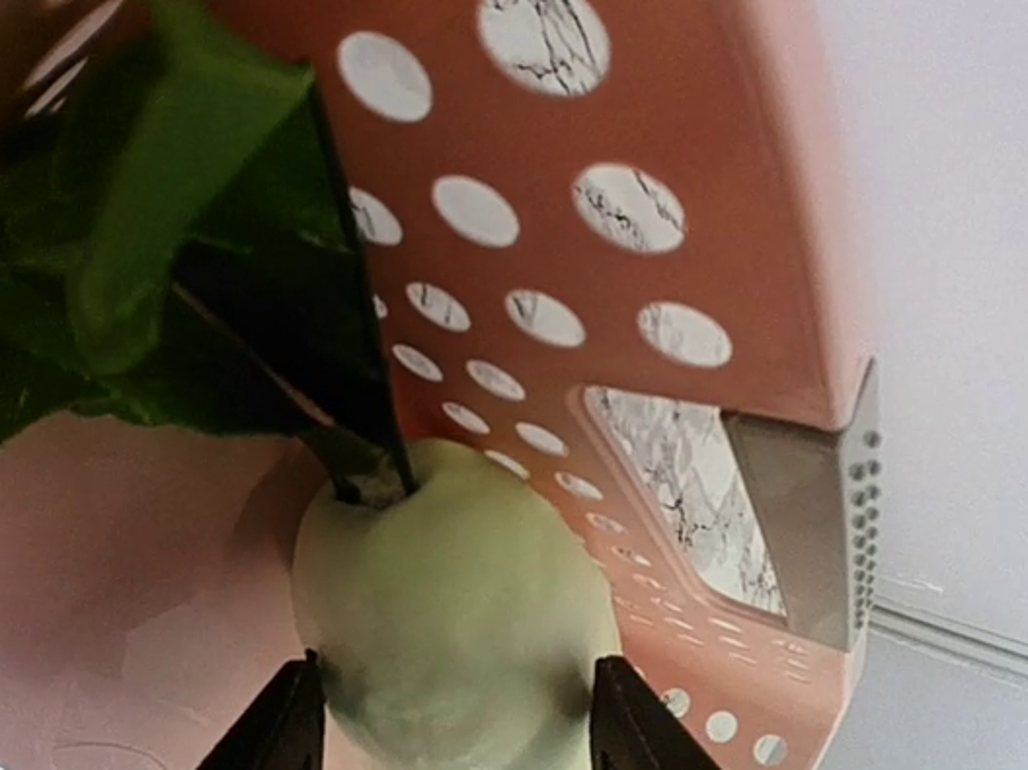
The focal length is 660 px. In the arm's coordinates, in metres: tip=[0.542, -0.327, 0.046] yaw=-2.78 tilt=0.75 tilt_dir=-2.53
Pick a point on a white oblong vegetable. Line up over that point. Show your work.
White oblong vegetable: at (451, 607)
Going straight down, the gripper lands at: (455, 684)
Gap right in the picture ~ -0.001 m
Gap up in the picture ~ 0.015 m
Picture right, in the arm's axes = (cos(yaw), sin(yaw)) = (cos(-2.78), sin(-2.78)) = (-0.935, -0.354)
Picture up, in the arm's axes = (-sin(yaw), cos(yaw)) = (0.354, -0.935)
Move = gap right * picture right + gap up * picture up = -0.001 * (-0.935, -0.354) + 0.015 * (0.354, -0.935) = (0.006, -0.014) m
New position = tip + move = (0.542, -0.327) + (0.006, -0.014) = (0.548, -0.341) m
Distance to move = sqrt(0.006**2 + (-0.014)**2) = 0.015 m
Lined up before the move (within 0.02 m)? 0.015 < 0.02, so yes
